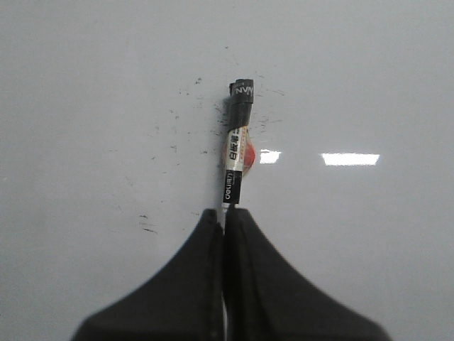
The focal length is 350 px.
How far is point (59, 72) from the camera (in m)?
0.33
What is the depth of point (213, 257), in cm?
9.1
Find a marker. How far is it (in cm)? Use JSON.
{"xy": [237, 129], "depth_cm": 25.2}
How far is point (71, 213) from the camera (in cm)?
31.9
